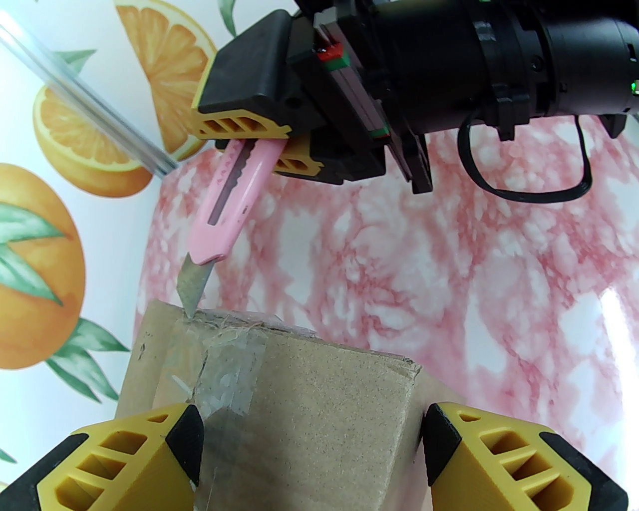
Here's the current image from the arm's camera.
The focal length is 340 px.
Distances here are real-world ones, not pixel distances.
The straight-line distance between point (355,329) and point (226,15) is 0.450 m.
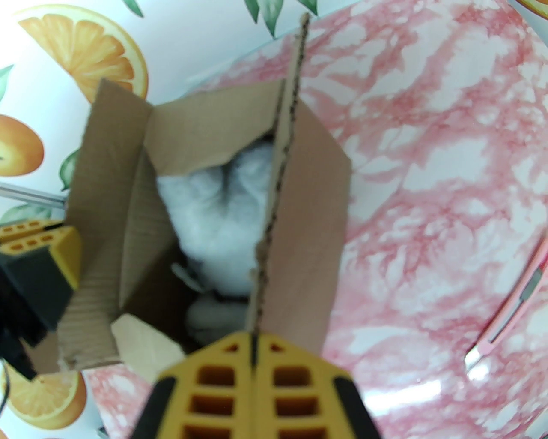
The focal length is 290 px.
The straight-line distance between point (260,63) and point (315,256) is 0.311 m.
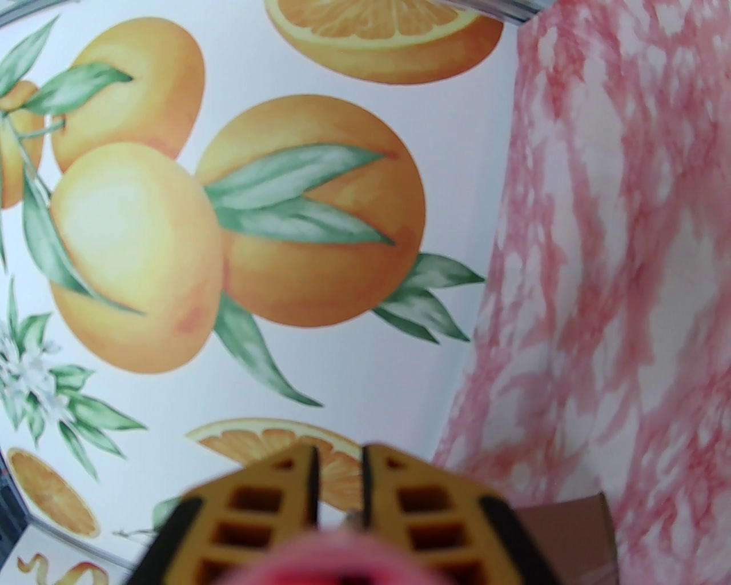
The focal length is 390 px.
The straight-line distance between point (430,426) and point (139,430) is 0.445 m.
